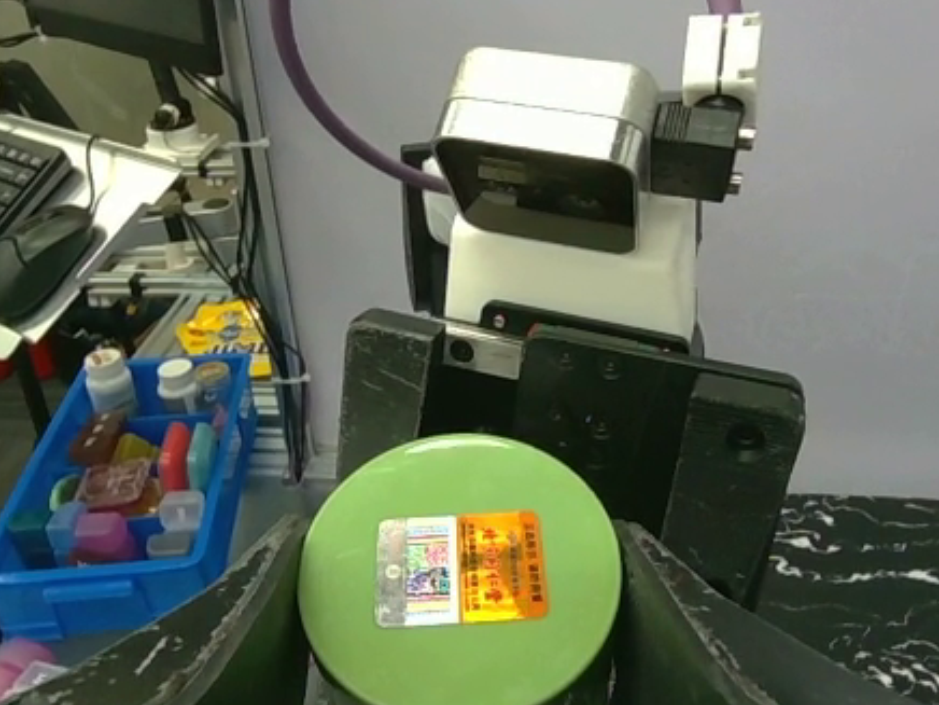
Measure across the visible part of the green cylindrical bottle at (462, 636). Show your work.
Actual size ~ 4.3 cm
Edge pixels: (309, 636), (610, 636)
Apparent size = 610 - 309 = 301 px
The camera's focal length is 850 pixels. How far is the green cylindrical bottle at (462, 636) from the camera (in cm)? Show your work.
Distance = focal length * actual size / apparent size = 850 * 4.3 / 301 = 12.1 cm
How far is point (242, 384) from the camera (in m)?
0.884
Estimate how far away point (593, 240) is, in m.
0.187
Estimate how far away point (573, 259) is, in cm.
19.5
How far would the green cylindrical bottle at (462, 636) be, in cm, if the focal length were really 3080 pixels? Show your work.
Distance = focal length * actual size / apparent size = 3080 * 4.3 / 301 = 44.0 cm
